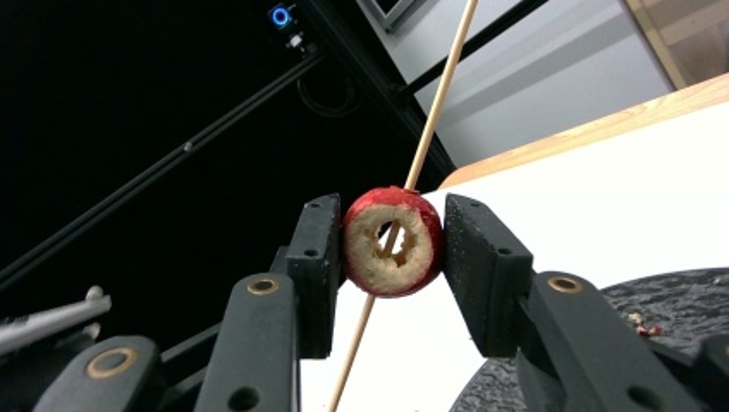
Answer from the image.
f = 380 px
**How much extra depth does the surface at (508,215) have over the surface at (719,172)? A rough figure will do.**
Roughly 14 cm

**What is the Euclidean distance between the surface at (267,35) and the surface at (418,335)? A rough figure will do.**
Roughly 134 cm

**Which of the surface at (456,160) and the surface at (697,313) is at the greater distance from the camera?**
The surface at (456,160)

